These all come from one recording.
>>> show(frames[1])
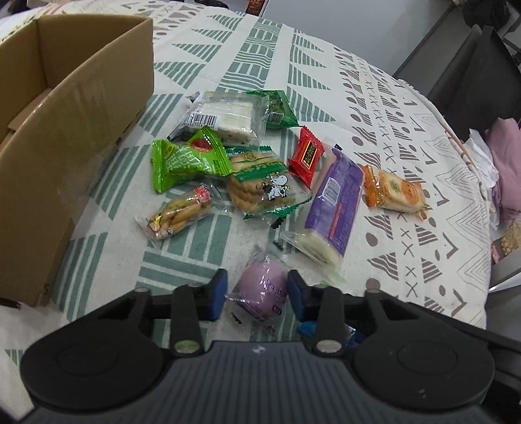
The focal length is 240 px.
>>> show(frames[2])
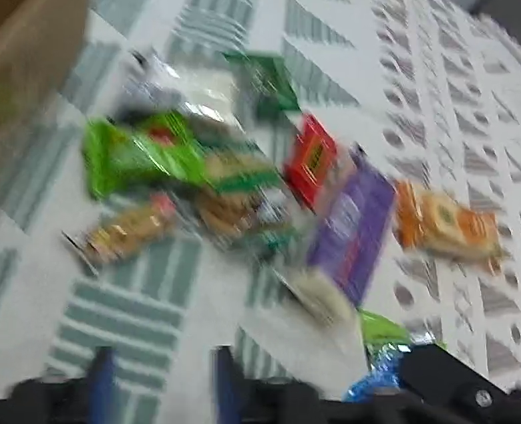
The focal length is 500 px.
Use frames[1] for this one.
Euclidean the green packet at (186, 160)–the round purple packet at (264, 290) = 3.9 in
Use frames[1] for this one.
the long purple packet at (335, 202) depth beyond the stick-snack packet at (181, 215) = 1.3 in
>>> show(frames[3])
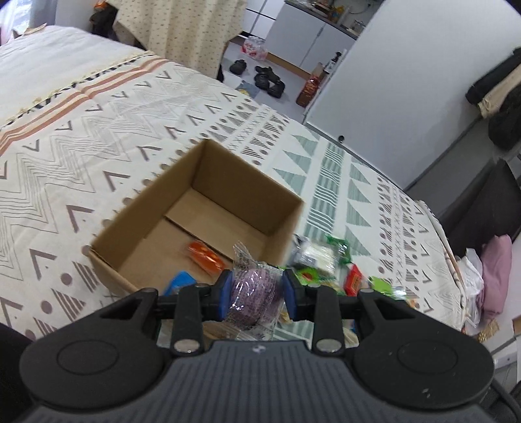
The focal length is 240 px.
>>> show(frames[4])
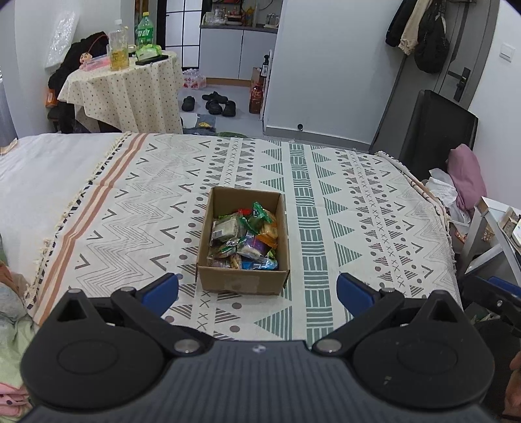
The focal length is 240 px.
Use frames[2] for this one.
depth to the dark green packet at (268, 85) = 11.8 in
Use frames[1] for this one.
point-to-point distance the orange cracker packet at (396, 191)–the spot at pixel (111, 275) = 10.4 in
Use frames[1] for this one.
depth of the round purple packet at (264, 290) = 5.2 in
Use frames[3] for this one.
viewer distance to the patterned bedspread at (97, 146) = 12.8 in
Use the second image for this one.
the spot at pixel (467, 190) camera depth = 15.4 in
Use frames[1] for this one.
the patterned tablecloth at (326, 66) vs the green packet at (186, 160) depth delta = 7.9 in
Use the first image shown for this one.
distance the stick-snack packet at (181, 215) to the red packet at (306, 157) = 4.9 in
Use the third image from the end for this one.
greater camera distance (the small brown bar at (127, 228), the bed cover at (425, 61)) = the bed cover
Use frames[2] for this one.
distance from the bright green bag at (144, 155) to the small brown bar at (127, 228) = 1.5 in
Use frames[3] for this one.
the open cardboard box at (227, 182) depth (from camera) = 12.3 in
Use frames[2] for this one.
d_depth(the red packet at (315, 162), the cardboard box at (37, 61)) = 4.6 in
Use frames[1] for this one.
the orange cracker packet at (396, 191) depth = 8.8 in
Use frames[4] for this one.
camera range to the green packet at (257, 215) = 18.6 in
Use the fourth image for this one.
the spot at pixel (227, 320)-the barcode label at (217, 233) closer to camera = the spot at pixel (227, 320)
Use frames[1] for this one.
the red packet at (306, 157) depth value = 8.3 in
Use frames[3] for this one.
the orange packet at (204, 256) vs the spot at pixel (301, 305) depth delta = 7.1 in
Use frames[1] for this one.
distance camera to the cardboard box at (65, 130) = 3.4 in
